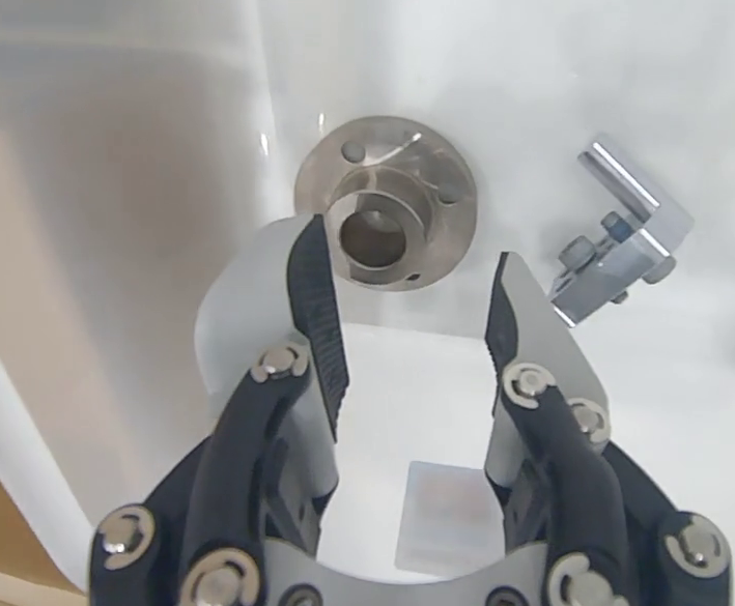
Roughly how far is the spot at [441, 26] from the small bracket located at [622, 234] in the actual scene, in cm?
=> 7.2 cm
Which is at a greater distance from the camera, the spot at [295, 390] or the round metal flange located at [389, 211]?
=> the round metal flange located at [389, 211]
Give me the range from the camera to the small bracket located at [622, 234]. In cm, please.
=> 12.8 cm
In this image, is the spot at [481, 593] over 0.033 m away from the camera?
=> yes
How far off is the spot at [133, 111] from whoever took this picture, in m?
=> 0.099 m
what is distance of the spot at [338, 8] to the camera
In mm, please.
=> 120 mm
